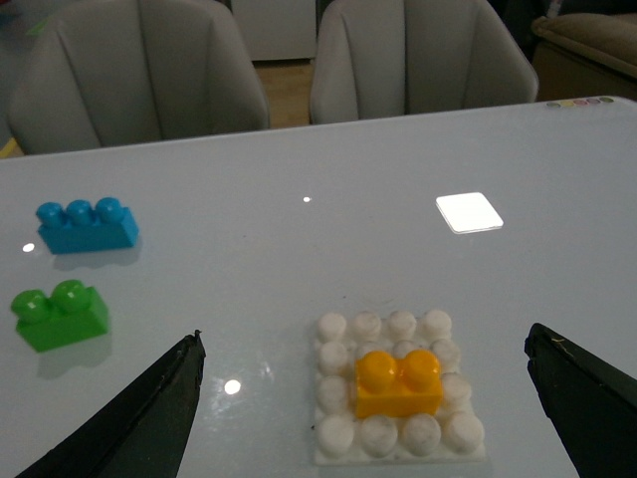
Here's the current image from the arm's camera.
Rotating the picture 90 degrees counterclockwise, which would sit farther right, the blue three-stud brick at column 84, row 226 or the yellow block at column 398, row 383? The yellow block
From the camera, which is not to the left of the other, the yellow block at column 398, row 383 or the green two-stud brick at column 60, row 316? The yellow block
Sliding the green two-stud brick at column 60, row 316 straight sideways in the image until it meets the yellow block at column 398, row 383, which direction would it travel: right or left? Right
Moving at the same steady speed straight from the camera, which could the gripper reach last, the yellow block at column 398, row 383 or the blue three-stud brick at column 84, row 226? The blue three-stud brick
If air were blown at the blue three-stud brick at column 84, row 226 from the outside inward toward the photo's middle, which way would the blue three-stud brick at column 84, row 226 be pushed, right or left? Right
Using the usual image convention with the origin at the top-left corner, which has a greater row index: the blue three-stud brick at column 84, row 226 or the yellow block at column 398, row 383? The yellow block
